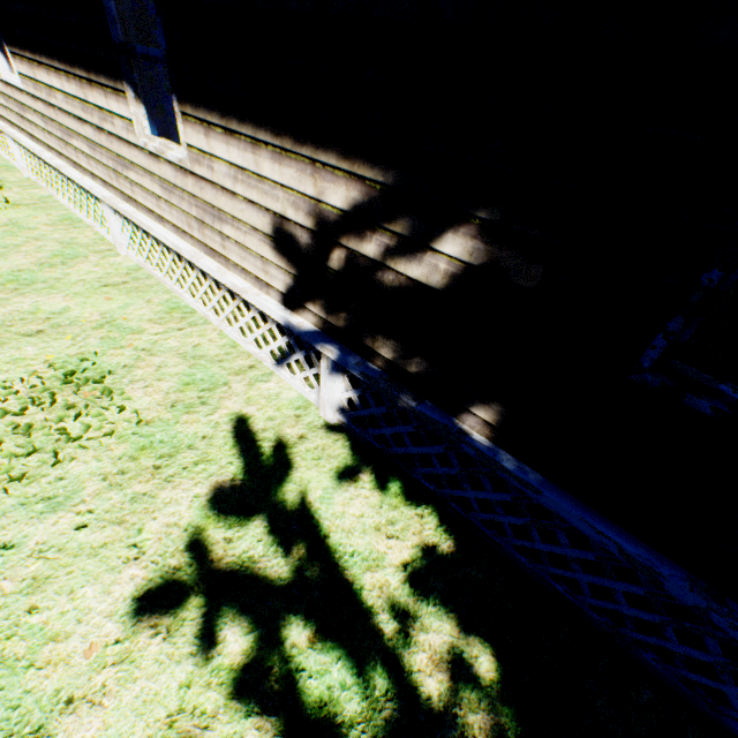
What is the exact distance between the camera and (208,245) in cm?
399

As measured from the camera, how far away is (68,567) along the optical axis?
8.61ft

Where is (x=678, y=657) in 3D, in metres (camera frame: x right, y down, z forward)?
(1.99, 1.86, 2.38)

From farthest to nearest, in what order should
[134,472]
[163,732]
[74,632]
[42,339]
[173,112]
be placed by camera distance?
1. [173,112]
2. [42,339]
3. [134,472]
4. [74,632]
5. [163,732]

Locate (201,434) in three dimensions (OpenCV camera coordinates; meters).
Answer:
(-1.64, 0.64, 3.61)

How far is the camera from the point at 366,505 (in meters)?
3.23

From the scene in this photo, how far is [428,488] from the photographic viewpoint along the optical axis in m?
3.34

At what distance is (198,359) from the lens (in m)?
4.43

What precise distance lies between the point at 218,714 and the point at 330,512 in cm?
139

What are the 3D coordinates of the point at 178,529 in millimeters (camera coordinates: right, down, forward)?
(-1502, 1266, 2904)

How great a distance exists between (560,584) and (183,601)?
2.75m

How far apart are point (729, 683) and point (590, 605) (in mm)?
739

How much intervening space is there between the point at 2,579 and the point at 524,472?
11.8 ft

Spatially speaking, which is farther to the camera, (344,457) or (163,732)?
(344,457)

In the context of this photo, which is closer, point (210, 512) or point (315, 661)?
point (315, 661)

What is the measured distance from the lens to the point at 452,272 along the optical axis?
7.04 feet

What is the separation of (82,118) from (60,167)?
1.75 m

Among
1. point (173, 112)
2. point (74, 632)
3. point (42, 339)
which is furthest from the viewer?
point (173, 112)

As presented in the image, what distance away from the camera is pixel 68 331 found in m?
4.55

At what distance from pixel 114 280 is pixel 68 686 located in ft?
16.6

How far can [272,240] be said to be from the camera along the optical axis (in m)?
3.18

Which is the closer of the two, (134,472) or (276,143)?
(276,143)

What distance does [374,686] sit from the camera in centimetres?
232
